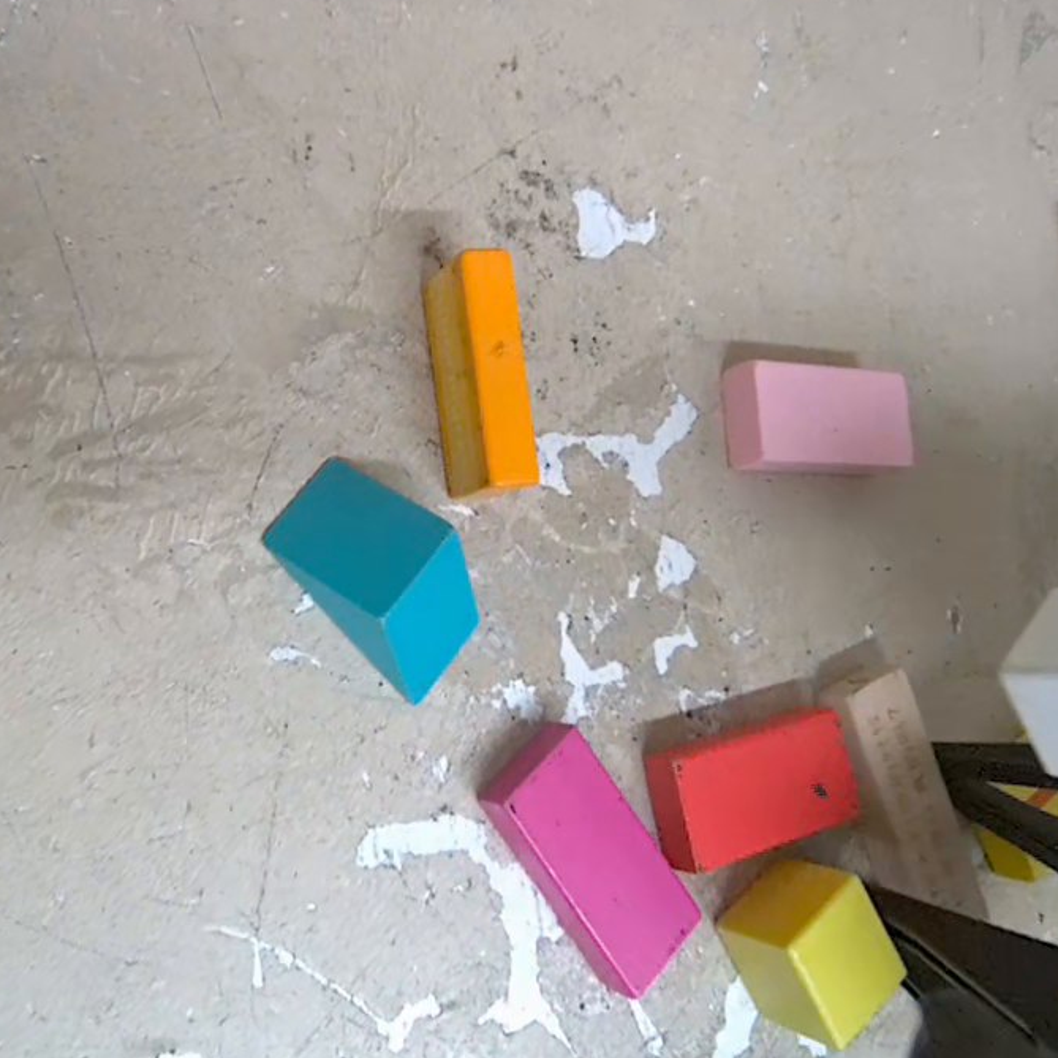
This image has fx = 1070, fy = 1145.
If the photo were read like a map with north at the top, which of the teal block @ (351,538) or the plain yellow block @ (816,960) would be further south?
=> the plain yellow block
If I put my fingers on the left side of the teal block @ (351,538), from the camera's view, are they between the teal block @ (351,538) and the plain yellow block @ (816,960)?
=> no
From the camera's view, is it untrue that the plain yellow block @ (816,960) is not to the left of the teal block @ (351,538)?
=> no
